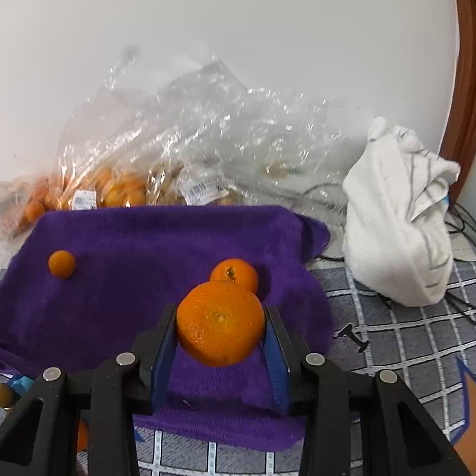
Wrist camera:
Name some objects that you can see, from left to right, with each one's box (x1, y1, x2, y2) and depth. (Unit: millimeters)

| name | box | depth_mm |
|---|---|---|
| clear plastic bag | [46, 60, 372, 226] | 306 |
| white cloth | [343, 117, 460, 306] | 177 |

